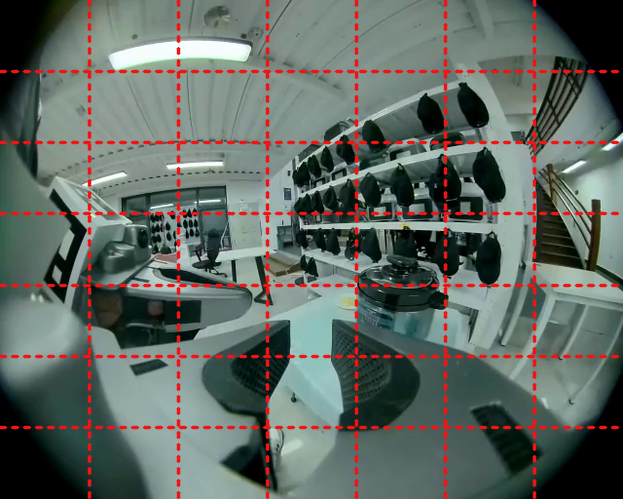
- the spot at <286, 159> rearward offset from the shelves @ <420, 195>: 265 cm.
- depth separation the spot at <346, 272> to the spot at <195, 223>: 162 cm.
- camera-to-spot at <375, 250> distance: 103 cm.
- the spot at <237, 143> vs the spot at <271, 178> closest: The spot at <237, 143>.
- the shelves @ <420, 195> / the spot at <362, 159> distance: 65 cm.
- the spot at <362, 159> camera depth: 124 cm.
